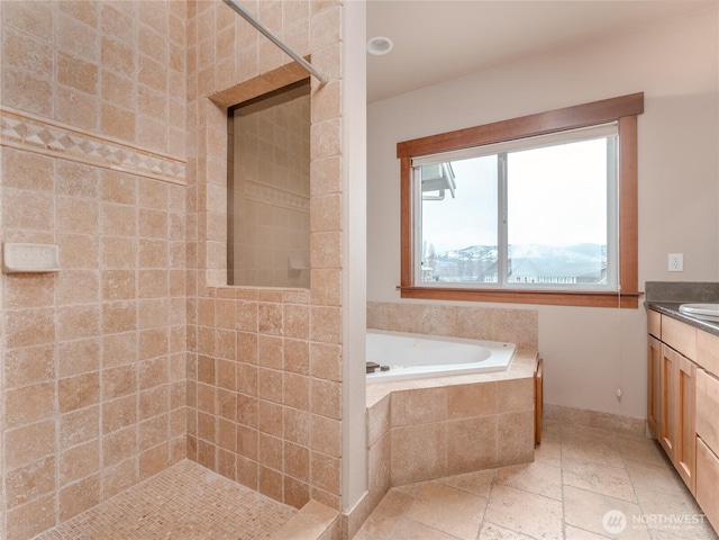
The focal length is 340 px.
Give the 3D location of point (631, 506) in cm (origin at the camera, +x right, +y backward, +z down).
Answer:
(116, -144, 101)

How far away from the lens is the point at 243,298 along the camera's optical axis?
1.47 m

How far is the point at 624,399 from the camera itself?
215 cm

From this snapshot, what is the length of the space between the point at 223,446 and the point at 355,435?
2.23 feet

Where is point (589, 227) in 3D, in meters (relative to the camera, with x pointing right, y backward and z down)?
(1.58, -2.33, -0.29)

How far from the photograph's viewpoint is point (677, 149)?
201 centimetres

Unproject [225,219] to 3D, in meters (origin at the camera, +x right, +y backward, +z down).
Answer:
(-0.66, -1.67, -0.25)

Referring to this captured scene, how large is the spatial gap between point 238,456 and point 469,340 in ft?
5.70

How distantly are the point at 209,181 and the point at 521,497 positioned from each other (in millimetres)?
2033

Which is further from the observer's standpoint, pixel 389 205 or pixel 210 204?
pixel 389 205

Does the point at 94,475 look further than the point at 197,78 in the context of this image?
No

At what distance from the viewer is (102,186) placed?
1355mm

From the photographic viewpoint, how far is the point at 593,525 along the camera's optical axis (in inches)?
52.8

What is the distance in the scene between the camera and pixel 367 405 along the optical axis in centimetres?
141

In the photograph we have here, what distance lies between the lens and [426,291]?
2.78m

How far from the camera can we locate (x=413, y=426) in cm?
163

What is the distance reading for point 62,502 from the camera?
4.10 ft

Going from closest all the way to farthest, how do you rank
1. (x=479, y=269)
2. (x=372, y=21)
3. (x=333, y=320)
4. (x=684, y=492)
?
1. (x=333, y=320)
2. (x=684, y=492)
3. (x=372, y=21)
4. (x=479, y=269)

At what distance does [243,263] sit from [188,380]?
0.64 metres

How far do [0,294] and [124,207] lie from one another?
50 centimetres

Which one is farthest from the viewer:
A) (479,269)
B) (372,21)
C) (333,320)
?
(479,269)

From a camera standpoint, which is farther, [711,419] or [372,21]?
[372,21]

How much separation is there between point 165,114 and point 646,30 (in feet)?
9.27
